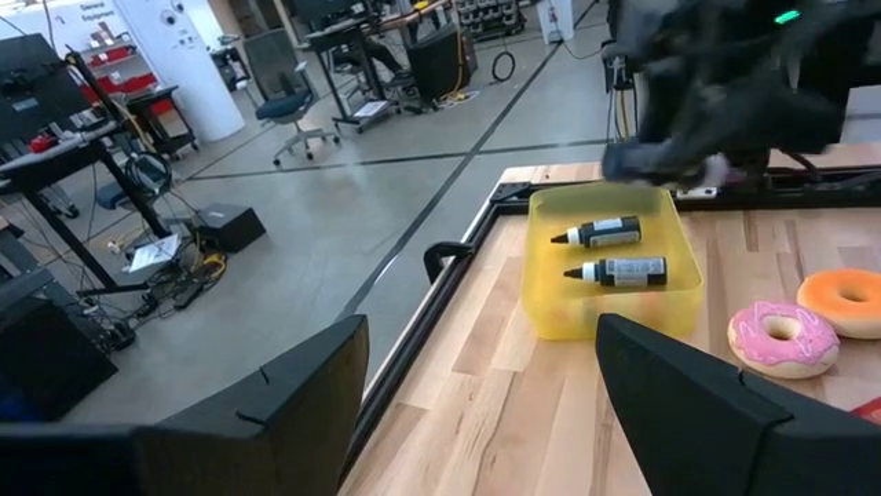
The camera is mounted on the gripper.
> If the next step is grabbing the pink donut, which way, right or left in the camera image, should the gripper head?
right
> Ignoring the half of the frame that the pink donut is missing from, which half remains to look at, right or left?
right
